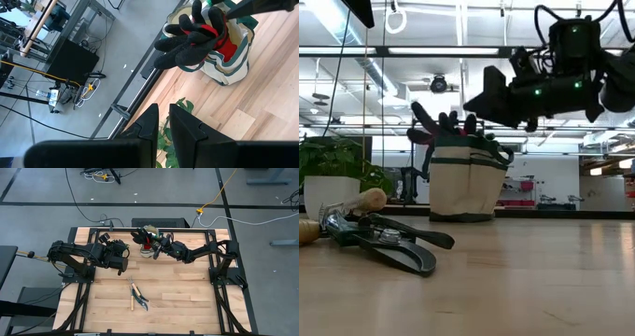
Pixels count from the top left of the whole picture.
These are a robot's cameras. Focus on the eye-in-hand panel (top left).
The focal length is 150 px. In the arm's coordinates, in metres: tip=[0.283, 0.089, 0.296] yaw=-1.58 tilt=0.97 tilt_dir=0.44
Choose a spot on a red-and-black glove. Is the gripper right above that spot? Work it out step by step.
Red-and-black glove: at (196, 38)
Spot straight below the gripper: (229, 147)
Gap right in the image: about 0.011 m, after correcting for the viewing angle (in raw pixels, the point is left of the landing spot)
Gap up in the image: about 0.163 m
Image right, in the arm's axes = (cos(yaw), sin(yaw)) = (cos(-1.58), sin(-1.58)) = (-0.009, -1.000)
Image up, in the arm's axes = (-sin(yaw), cos(yaw)) = (1.000, -0.009)
Move = gap right * image right + gap up * image up = 0.011 * (-0.009, -1.000) + 0.163 * (1.000, -0.009) = (0.163, -0.012) m
Goal = tip + move = (0.283, 0.089) + (0.163, -0.012) = (0.446, 0.077) m
Length of the move = sqrt(0.163^2 + (-0.012)^2) = 0.163 m
Lined up (within 0.02 m)? 0.163 >= 0.02, so no
